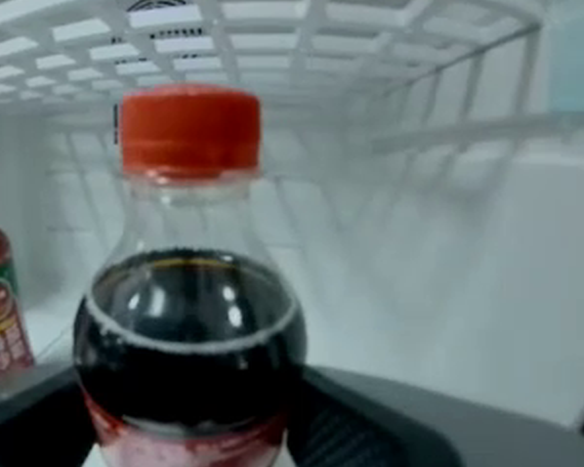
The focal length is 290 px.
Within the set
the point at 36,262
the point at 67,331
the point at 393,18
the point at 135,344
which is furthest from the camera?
the point at 36,262

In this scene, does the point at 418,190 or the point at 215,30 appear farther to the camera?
the point at 418,190

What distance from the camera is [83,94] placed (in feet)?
0.557

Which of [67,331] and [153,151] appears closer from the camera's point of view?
[153,151]

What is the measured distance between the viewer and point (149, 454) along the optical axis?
5.5cm

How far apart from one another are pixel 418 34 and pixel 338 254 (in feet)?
0.600

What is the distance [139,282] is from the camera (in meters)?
0.054

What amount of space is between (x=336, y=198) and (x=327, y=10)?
17.0 cm

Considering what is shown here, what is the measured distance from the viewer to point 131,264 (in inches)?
2.23

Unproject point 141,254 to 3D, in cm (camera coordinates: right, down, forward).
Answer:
(-3.1, 0.5, 5.6)

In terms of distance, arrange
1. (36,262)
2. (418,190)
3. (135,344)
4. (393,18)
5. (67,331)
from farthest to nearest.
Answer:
(36,262) > (67,331) > (418,190) > (393,18) > (135,344)

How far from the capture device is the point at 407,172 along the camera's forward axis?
0.575 feet

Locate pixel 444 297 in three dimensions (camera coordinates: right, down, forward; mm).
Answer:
(70, 29, 136)

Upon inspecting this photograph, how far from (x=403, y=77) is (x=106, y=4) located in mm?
151

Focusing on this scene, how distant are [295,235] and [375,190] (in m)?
0.075

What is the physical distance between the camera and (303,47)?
0.398 feet

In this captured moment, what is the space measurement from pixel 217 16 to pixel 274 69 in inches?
2.87

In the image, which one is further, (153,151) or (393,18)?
(393,18)

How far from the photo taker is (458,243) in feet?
0.426

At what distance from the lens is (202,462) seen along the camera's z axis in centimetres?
5.8

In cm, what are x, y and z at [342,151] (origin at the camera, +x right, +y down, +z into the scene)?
(4.3, -6.5, 24.4)

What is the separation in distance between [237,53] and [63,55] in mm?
86

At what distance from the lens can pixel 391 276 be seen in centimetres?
19.0
